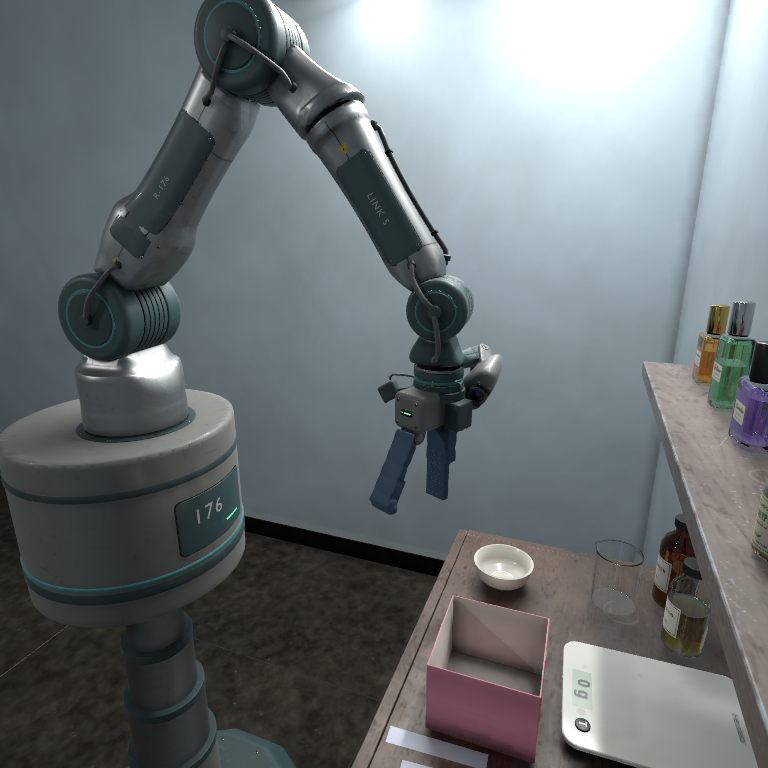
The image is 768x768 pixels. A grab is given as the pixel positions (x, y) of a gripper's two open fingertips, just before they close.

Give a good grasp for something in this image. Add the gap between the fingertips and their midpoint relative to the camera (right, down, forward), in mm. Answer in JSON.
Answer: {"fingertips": [[587, 570], [648, 584]], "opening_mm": 87, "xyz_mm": [365, 303, 823]}

